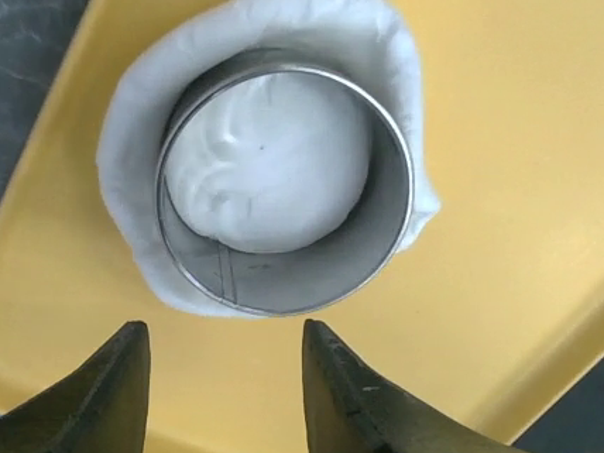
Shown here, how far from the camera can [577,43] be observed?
0.649ft

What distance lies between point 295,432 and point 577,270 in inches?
5.00

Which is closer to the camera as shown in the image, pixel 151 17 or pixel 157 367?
pixel 151 17

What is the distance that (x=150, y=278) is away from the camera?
0.603ft

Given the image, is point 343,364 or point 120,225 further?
point 120,225

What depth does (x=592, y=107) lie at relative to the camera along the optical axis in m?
0.209

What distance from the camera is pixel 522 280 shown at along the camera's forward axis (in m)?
0.237

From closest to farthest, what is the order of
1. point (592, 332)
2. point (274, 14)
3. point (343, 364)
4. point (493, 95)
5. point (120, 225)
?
1. point (343, 364)
2. point (274, 14)
3. point (120, 225)
4. point (493, 95)
5. point (592, 332)

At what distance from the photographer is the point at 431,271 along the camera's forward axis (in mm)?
228

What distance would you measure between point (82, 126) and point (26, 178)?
2.5cm

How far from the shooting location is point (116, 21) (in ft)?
0.549

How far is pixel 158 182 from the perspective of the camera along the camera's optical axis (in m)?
0.156

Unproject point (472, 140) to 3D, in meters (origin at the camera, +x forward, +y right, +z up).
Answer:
(0.206, 0.054, 0.028)

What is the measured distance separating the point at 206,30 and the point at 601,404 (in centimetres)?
23.7

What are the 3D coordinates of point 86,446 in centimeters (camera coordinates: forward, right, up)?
(7.6, -2.8, -2.9)

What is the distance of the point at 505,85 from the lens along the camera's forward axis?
0.200m

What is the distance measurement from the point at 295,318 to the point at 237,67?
0.105 metres
